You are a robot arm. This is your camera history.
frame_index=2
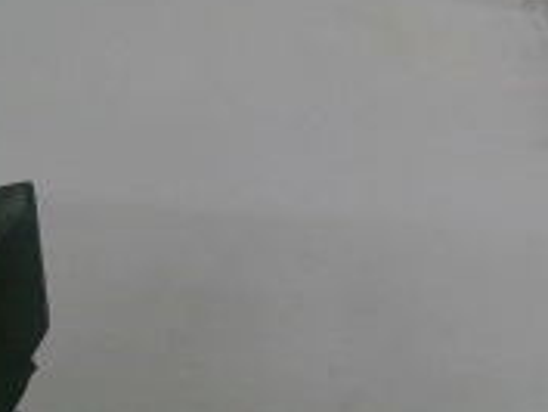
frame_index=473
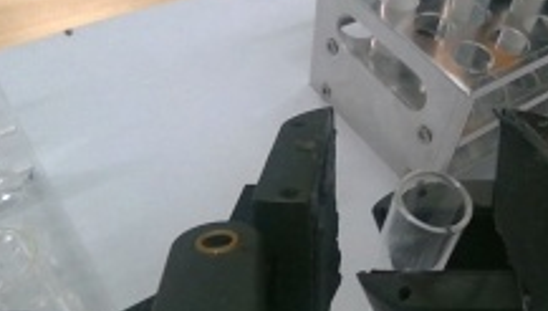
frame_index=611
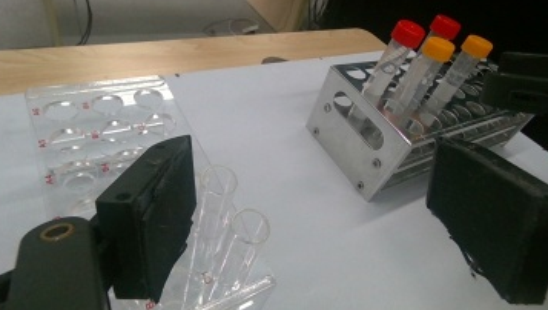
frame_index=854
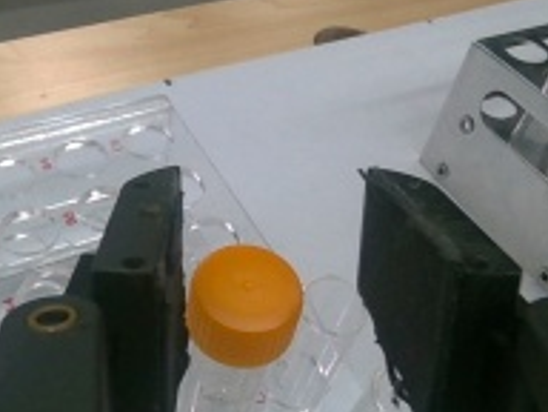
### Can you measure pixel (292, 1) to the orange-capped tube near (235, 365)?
40.7cm

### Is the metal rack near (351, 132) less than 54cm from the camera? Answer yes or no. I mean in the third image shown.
yes

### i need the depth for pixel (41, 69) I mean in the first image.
21.9cm

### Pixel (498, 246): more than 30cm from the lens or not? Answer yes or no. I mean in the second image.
no

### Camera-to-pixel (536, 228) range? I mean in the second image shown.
7.9cm

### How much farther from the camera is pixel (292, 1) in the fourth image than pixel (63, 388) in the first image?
32.3cm

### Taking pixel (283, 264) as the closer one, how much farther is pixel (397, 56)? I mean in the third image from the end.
17.4cm

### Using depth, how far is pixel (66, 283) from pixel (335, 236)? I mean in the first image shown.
7.6cm

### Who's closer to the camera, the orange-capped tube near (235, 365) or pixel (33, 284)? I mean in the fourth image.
the orange-capped tube near (235, 365)

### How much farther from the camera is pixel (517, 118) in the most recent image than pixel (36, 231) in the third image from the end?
4.0cm

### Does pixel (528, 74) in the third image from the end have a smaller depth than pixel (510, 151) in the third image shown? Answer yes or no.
yes

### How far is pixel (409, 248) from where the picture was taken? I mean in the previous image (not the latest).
26.7cm

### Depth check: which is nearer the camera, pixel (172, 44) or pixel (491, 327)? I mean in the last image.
pixel (491, 327)

